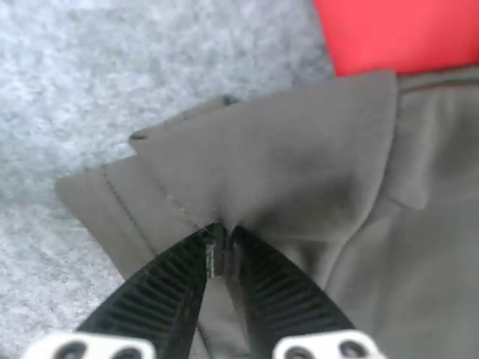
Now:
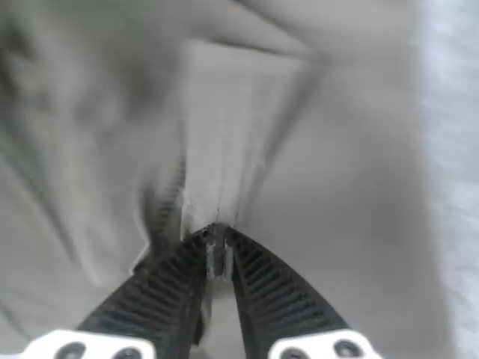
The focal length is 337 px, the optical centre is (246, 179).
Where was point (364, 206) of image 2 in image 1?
out of view
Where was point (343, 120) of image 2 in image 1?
out of view
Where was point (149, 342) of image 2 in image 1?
on the gripper
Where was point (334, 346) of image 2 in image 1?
on the gripper
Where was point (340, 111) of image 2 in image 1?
out of view
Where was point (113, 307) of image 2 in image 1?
on the gripper
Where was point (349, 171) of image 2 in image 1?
out of view
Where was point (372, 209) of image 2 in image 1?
out of view
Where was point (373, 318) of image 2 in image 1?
out of view
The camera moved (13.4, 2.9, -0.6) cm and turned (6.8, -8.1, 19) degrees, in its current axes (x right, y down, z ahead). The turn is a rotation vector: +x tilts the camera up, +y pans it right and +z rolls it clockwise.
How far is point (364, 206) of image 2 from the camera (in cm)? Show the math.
Same point in image 1: out of view, so can't triangulate
Depth by eye ≈ 12.3 cm
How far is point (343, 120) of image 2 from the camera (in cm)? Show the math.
Same point in image 1: out of view, so can't triangulate
Depth by eye ≈ 11.0 cm
